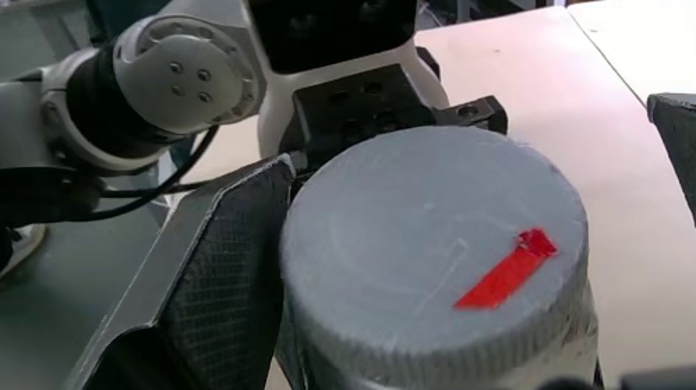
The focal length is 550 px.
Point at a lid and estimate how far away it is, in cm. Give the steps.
Pixel: (435, 254)
Edge pixels: (282, 264), (587, 250)
Apparent size = sqrt((587 - 282)^2 + (264 - 250)^2) = 305 px
Actual size ≈ 4.5 cm
Distance from the camera = focal length * actual size / apparent size = 550 * 4.5 / 305 = 8.1 cm
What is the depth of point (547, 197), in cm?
8.4
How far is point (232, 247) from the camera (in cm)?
7.5
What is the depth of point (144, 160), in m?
0.276
